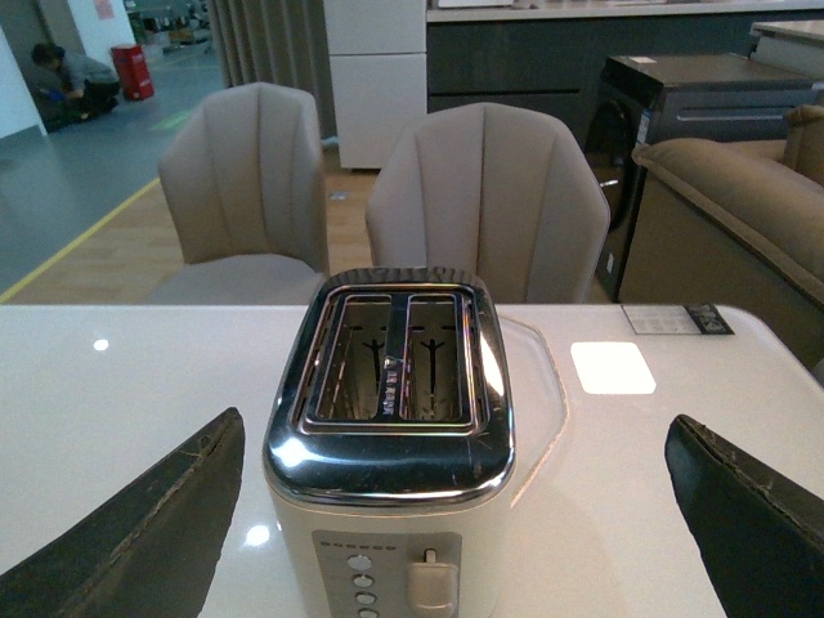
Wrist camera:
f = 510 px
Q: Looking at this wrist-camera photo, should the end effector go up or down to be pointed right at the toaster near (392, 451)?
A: Down
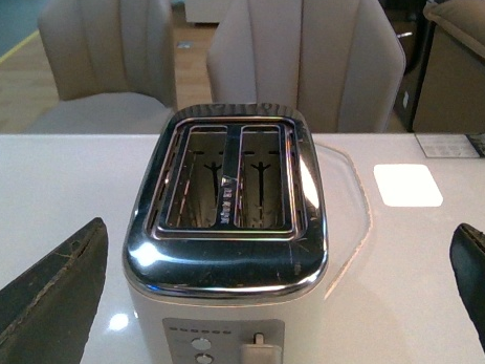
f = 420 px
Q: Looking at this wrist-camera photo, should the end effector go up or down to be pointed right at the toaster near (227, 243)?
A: Down
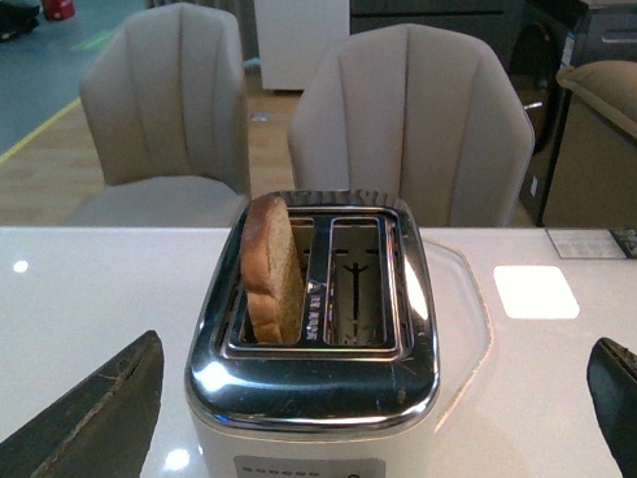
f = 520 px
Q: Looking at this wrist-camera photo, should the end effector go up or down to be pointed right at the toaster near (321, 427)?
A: Down
